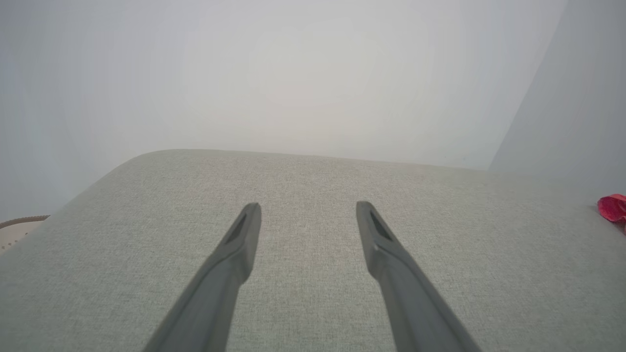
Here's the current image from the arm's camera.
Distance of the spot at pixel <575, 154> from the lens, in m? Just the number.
0.752
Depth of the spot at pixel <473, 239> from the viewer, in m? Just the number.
0.302
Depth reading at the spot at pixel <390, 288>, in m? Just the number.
0.068
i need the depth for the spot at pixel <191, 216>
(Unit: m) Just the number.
0.309
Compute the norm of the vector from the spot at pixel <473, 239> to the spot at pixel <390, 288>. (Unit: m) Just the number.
0.307
